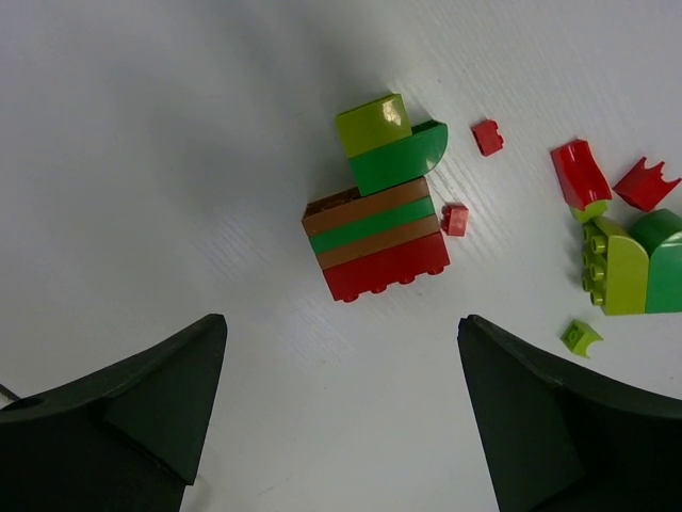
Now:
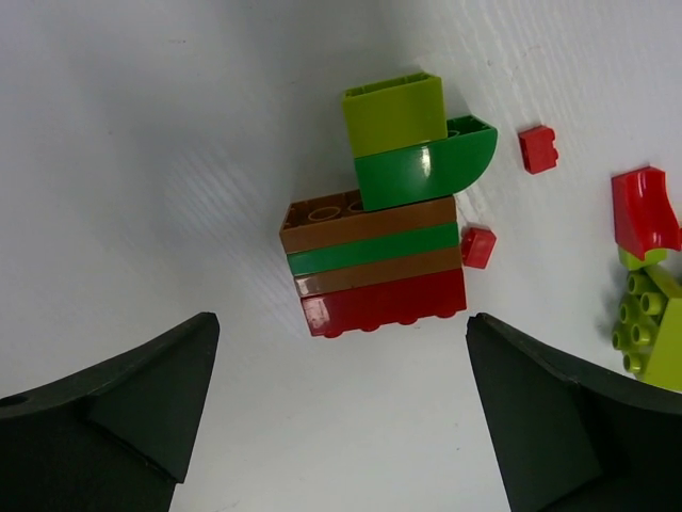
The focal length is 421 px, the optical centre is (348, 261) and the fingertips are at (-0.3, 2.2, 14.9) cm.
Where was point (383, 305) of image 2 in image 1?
[385, 268]
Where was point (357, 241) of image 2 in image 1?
[358, 220]
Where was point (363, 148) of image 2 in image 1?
[353, 150]
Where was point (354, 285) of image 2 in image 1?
[361, 254]
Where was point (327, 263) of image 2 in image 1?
[339, 240]
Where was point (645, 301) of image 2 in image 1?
[593, 243]
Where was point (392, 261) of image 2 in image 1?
[387, 232]
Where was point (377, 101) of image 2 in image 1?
[359, 116]
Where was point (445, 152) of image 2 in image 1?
[412, 145]
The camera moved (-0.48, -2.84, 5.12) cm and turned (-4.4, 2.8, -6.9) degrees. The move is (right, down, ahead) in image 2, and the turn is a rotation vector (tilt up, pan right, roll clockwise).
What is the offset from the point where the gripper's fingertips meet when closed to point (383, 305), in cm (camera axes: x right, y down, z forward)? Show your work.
Match in image 1: (385, 268)
Lens distortion: small
Without the rotation = (385, 268) rotated by (4.4, -2.8, 6.9) degrees = (365, 239)
Parallax in y = 239 - 305 = -66 px
Pixels from centre = 239 - 261 = -22 px
Depth = (focal length × move down - pixels from centre × move ahead) / parallax = (421 × (-2.84) - (-22) × 5.12) / (-66) = (-1195.64 - (-112.64)) / (-66) = -1083 / (-66) = 16.4 cm
Right of the camera = (x - centre x) × depth / focal length = (383 - 348) × 16.4 / 421 = 1.4 cm
Down from the camera = (y - centre y) × depth / focal length = (305 - 261) × 16.4 / 421 = 1.7 cm
Offset = (right, down, depth) - fingertips = (1.4, 1.7, 16.4) - (-0.3, 2.2, 14.9) = (1.7, -0.5, 1.5) cm
Between the fingers? maybe
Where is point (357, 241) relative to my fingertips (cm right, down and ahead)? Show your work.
Match in image 1: (358, 220)
Lens distortion: small
Without the rotation = (358, 220) rotated by (4.4, -2.8, 6.9) degrees = (344, 187)
Parallax in y = 187 - 241 = -54 px
Pixels from centre = 187 - 261 = -74 px
Depth = (focal length × move down - pixels from centre × move ahead) / parallax = (421 × (-2.84) - (-74) × 5.12) / (-54) = (-1195.64 - (-378.88)) / (-54) = -816.76 / (-54) = 15.1 cm
Right of the camera = (x - centre x) × depth / focal length = (357 - 348) × 15.1 / 421 = 0.3 cm
Down from the camera = (y - centre y) × depth / focal length = (241 - 261) × 15.1 / 421 = -0.7 cm
Offset = (right, down, depth) - fingertips = (0.3, -0.7, 15.1) - (-0.3, 2.2, 14.9) = (0.6, -2.9, 0.2) cm
Between the fingers? no
